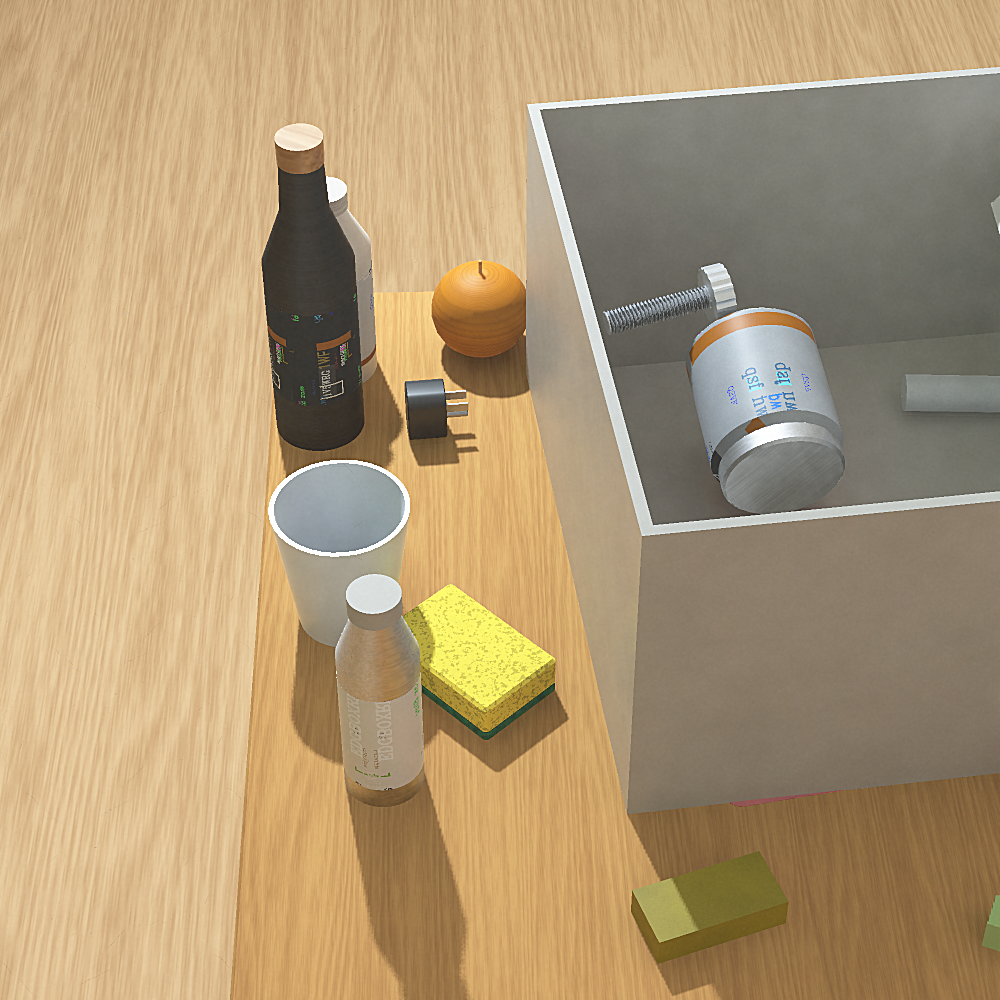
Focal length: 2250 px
Give me the depth of pixel (x=868, y=30). I need it in m. No need to be exact. Answer in JSON.
Answer: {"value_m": 3.7}
I want to know how far the bolt at (x=705, y=298) is from the camera. I need it in m. No need to be exact. Answer in JSON.
Answer: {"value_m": 1.4}
Estimate depth: the block at (x=709, y=907). I need it in m. No need to be exact. Answer in JSON.
Answer: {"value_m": 1.2}
